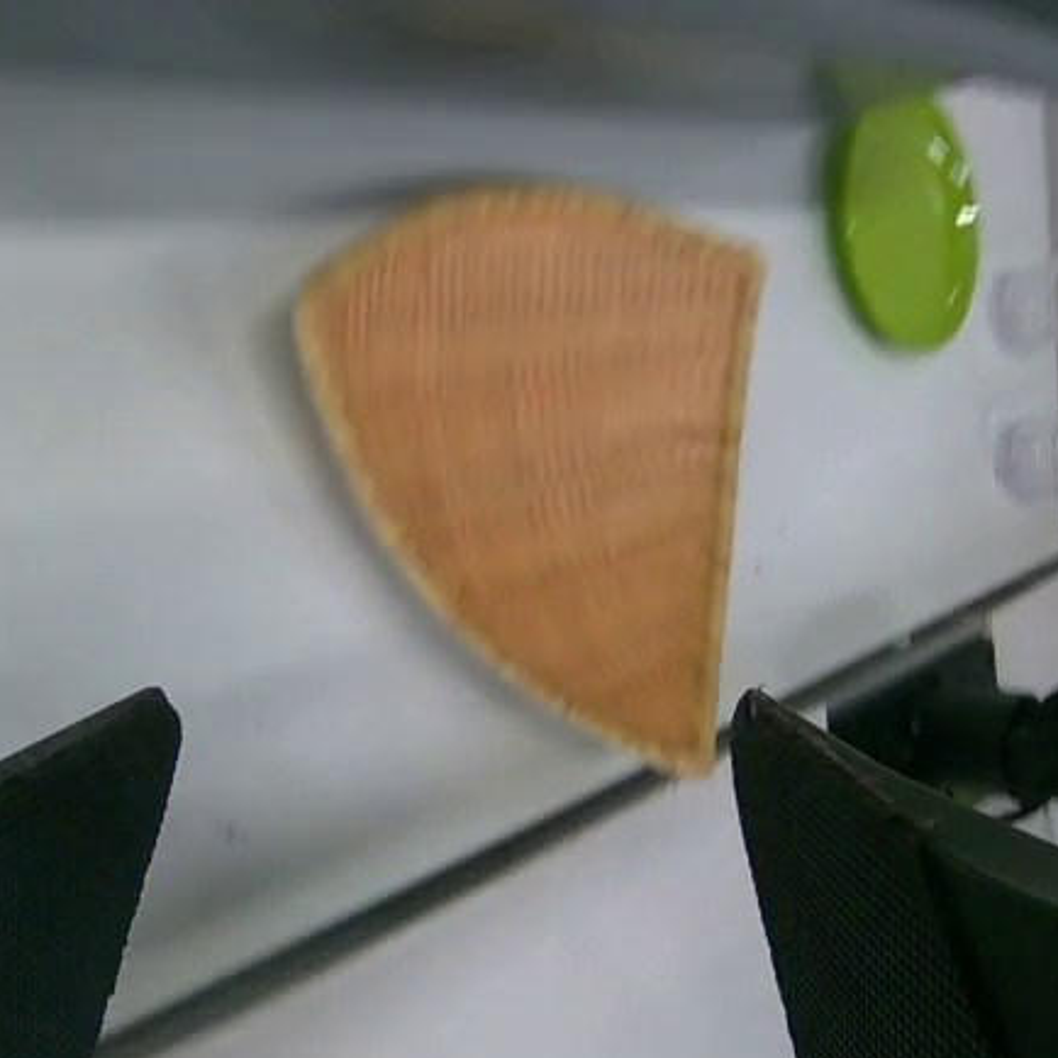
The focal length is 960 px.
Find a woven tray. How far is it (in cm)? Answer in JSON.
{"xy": [525, 354], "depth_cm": 36.6}
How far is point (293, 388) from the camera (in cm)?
32.2
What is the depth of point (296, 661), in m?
0.325
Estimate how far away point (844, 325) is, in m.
0.532
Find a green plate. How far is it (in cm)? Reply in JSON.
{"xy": [905, 208], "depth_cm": 56.0}
